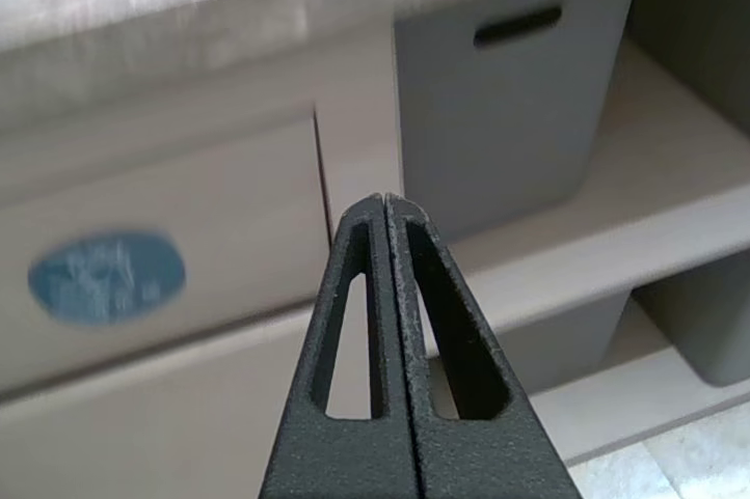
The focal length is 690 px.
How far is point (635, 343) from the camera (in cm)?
109.2
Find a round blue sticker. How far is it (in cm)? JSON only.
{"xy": [109, 278], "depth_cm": 46.7}
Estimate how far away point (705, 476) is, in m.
0.980
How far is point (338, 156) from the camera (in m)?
0.440
